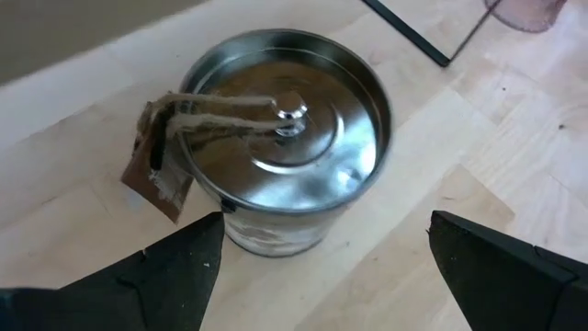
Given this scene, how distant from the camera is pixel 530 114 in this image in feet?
0.756

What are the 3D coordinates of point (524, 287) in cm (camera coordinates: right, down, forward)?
(5.1, 2.7, 6.6)

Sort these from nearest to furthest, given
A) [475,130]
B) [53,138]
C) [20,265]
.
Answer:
1. [20,265]
2. [53,138]
3. [475,130]

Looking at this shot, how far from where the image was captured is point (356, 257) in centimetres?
17.2

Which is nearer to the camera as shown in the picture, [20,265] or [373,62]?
[20,265]

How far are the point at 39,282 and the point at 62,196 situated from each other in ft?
0.154

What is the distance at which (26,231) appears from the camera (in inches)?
6.35

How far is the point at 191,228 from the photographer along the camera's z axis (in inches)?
3.56

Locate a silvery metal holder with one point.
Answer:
(287, 152)

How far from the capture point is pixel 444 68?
0.241m

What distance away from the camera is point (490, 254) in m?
0.076

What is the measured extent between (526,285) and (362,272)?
0.110 m

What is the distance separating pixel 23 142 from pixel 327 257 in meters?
0.198

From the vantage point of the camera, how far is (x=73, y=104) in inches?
7.71

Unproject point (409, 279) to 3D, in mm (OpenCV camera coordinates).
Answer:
(65, 63, 170)

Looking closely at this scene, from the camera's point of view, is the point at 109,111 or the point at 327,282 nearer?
the point at 327,282

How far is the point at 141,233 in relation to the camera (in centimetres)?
16.7

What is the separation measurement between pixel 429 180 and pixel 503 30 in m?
0.182
